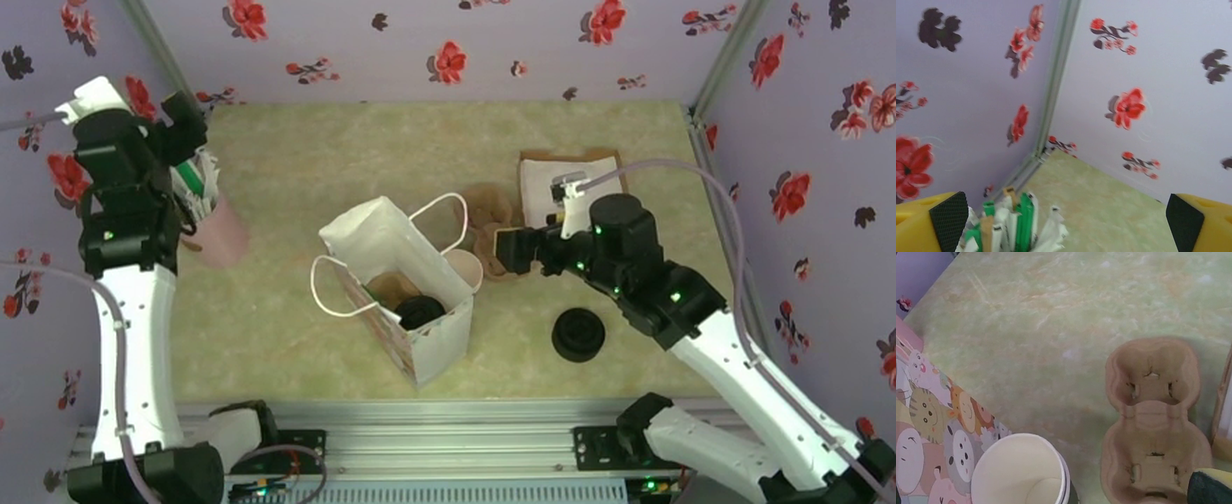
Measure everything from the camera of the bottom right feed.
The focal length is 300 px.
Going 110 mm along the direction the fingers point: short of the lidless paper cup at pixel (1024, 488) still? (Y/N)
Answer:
Y
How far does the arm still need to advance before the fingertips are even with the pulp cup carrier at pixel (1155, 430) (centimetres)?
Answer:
around 19.0 cm
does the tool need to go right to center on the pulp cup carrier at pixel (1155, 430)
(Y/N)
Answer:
Y
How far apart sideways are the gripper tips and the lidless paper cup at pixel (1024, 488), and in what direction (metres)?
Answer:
0.017 m left
